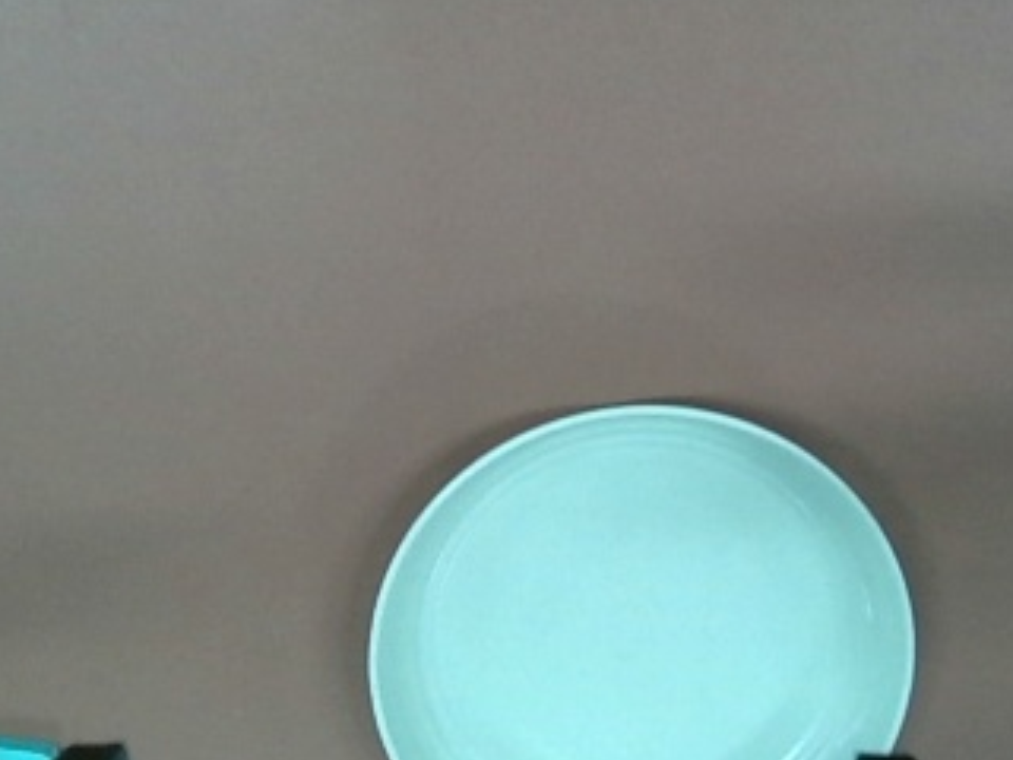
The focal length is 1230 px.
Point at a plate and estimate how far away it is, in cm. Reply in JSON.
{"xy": [644, 622], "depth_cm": 46.2}
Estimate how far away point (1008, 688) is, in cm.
47.6
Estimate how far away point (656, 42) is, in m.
0.42
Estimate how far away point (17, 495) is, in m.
0.45
